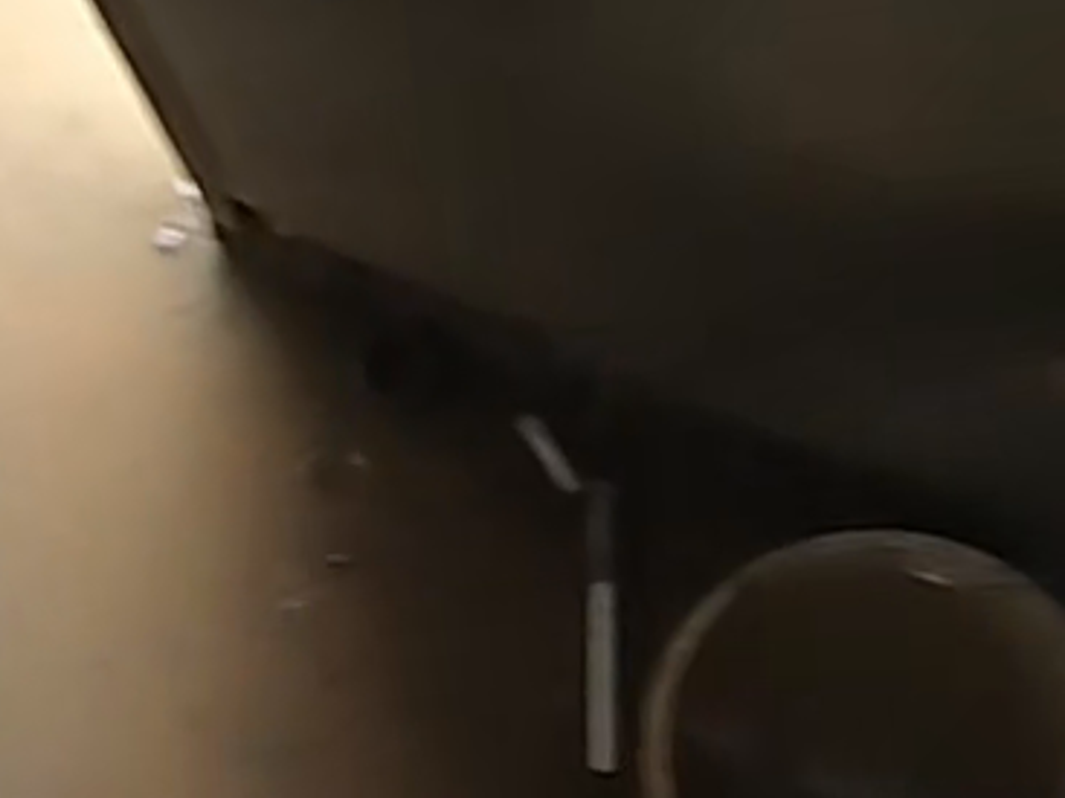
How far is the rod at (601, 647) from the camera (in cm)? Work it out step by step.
Edges: (605, 481), (603, 776)
True size ≈ 26.4 cm
Apparent size = √((605 - 603)² + (776 - 481)²) = 295 px
Focal length ≈ 1680 px
Depth = focal length × true size / apparent size = 1680 × 26.4 / 295 = 150.3 cm
